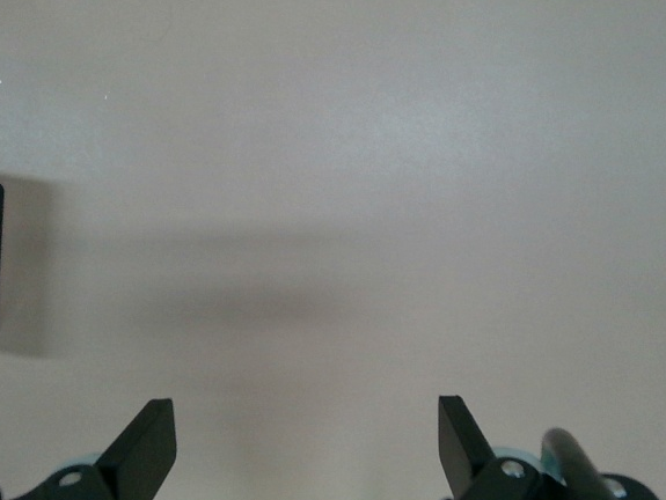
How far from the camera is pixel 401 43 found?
0.555 metres

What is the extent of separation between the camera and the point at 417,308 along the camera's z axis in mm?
612

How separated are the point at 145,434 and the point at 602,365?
656 millimetres

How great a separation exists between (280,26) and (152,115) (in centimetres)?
20.3

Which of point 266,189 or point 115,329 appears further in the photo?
point 115,329

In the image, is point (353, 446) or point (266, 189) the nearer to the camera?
point (266, 189)

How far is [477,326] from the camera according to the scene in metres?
0.613

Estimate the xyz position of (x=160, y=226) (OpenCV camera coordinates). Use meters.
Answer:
(-0.234, -0.032, 0.608)

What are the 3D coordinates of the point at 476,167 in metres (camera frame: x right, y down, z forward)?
(0.186, -0.108, 0.577)

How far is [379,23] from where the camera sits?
21.75 inches

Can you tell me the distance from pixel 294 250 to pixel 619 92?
1.514 ft

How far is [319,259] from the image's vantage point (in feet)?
1.990

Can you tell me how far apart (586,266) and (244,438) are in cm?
53.4

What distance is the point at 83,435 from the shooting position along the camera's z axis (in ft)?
2.187

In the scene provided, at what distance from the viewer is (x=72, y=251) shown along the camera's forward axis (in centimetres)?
61.9

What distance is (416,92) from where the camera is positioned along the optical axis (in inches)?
22.21

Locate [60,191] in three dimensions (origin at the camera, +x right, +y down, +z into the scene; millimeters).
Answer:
(-369, -79, 605)

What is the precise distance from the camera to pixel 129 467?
4.66 inches

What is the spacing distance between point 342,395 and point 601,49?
566 mm

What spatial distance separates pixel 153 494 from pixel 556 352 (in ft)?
1.988

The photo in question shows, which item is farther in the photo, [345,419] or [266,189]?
[345,419]
